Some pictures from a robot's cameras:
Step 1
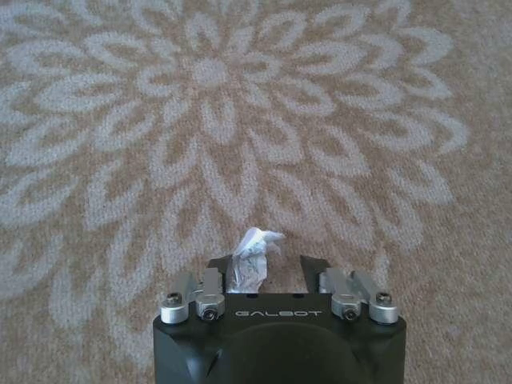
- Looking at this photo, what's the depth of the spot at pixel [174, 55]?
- 273 mm
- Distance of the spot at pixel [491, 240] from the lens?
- 246 mm
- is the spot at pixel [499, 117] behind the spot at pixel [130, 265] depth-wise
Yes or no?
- Yes
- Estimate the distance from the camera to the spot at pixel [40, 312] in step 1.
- 207 mm
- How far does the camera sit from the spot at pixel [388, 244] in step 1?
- 240 mm
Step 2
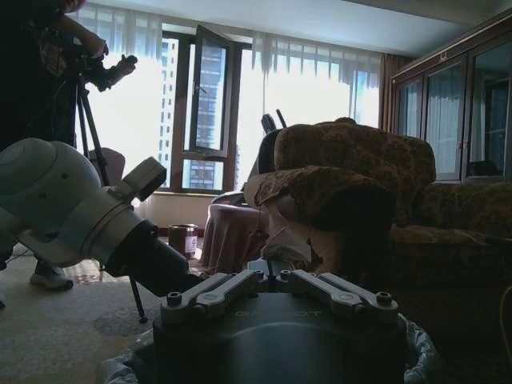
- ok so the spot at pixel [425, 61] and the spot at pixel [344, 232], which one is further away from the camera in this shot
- The spot at pixel [425, 61]
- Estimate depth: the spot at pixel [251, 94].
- 3549 mm
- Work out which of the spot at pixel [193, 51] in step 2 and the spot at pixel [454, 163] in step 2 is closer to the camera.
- The spot at pixel [454, 163] in step 2
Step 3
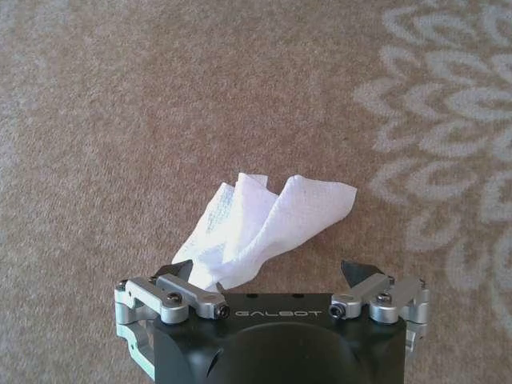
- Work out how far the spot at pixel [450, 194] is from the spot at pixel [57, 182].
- 358 mm
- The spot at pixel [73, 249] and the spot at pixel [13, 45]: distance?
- 278 mm
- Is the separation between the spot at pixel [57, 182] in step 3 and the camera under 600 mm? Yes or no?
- Yes
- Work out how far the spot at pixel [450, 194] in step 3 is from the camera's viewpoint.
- 256 mm
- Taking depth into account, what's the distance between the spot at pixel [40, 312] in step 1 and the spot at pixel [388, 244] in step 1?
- 252 mm
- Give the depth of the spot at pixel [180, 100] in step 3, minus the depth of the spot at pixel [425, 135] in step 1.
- 51 mm
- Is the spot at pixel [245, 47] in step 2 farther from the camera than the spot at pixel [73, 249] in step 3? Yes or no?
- Yes
